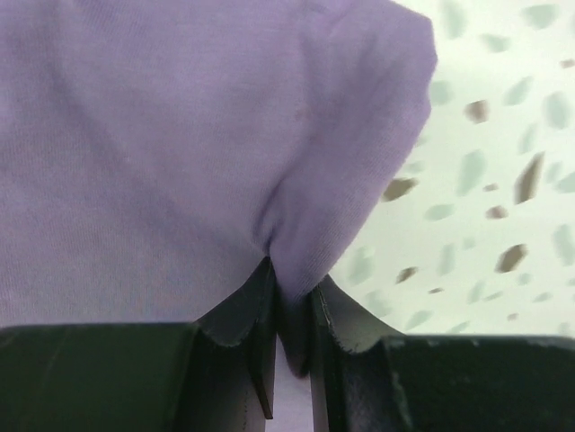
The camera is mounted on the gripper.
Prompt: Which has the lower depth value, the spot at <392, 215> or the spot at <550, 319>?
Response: The spot at <392, 215>.

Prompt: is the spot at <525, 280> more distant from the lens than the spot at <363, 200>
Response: Yep.

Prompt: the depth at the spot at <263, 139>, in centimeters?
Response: 14.4 cm.

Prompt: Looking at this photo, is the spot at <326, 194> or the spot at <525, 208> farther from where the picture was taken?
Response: The spot at <525, 208>.

